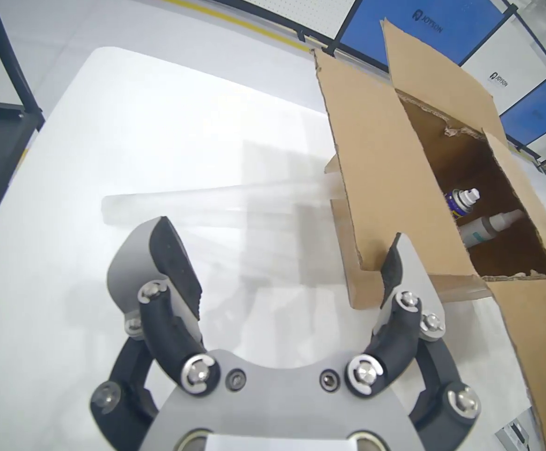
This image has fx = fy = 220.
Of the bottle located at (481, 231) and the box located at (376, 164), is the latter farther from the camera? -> No.
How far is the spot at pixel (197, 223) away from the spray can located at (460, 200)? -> It comes to 15 inches.
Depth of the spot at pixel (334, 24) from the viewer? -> It's roughly 75 inches from the lens.
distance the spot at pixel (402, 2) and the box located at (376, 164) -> I'd say 106 inches.
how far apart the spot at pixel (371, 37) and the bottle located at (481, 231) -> Best guess: 101 inches.
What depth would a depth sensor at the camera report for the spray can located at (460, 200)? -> It's 12 inches away.
